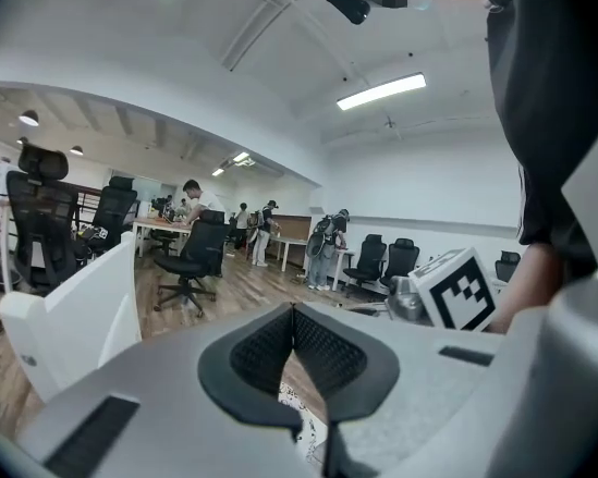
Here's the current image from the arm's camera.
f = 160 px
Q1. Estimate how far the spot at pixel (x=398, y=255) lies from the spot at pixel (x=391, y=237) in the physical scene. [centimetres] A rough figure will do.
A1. I get 39 centimetres.

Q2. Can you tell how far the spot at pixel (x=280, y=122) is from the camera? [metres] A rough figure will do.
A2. It's roughly 2.62 metres from the lens.

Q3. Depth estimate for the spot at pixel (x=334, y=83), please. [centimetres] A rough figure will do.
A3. Roughly 195 centimetres from the viewpoint.

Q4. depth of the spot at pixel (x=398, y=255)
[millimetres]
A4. Somewhere near 2519 millimetres.

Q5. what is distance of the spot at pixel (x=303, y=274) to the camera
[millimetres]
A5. 3493 millimetres from the camera.

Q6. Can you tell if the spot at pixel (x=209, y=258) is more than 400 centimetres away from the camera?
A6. no

